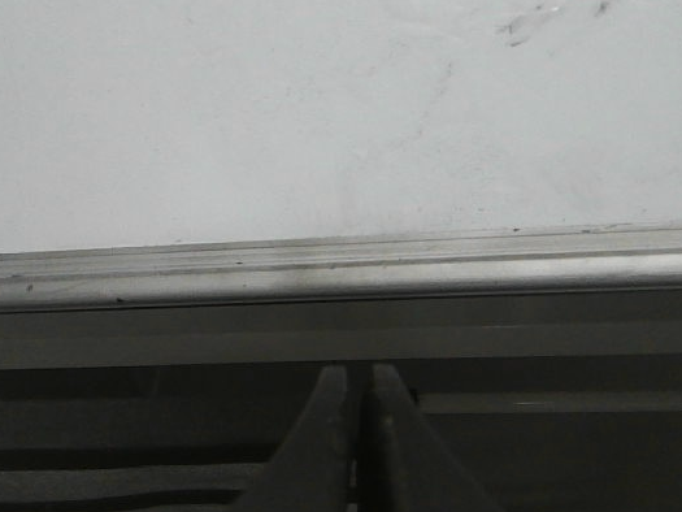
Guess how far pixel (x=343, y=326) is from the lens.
approx. 23.7 cm
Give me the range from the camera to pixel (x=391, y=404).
approx. 9.7 cm
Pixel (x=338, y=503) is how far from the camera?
approx. 7.3 cm
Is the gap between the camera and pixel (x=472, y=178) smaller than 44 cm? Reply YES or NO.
YES
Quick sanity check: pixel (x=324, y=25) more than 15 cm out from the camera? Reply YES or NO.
YES
